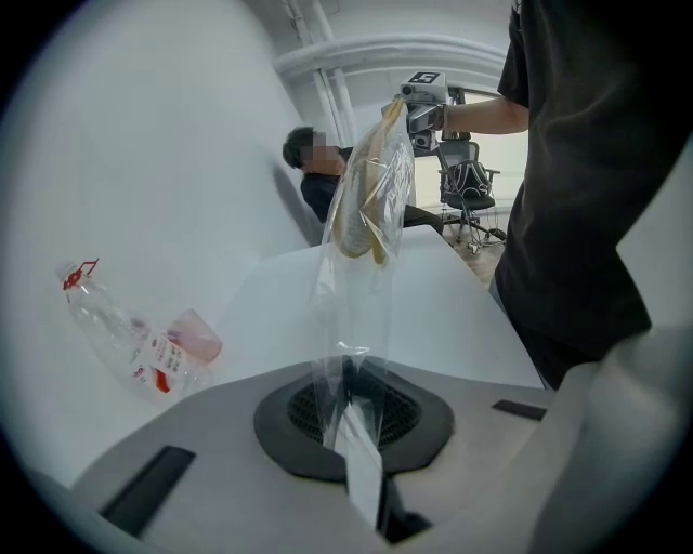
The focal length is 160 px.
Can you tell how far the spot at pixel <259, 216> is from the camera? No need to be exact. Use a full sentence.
From the viewpoint of this photo, the spot at pixel <259, 216> is 24 in away.
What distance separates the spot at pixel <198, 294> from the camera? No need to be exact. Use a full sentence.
Along the camera's viewing axis, the spot at pixel <198, 294> is 12 in out.
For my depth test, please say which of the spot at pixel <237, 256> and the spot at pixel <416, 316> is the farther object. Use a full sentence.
Of the spot at pixel <237, 256> and the spot at pixel <416, 316>, the one farther from the camera is the spot at pixel <237, 256>.
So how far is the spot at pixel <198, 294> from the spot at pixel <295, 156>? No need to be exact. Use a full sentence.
The Euclidean distance from the spot at pixel <198, 294> to the spot at pixel <295, 156> measures 32 in.
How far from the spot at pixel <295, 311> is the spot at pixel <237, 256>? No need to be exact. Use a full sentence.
From the spot at pixel <237, 256> to the spot at pixel <295, 311> it is 12 in.
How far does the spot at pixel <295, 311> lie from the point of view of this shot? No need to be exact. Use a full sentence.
In this image, the depth of the spot at pixel <295, 311> is roughly 13 in.
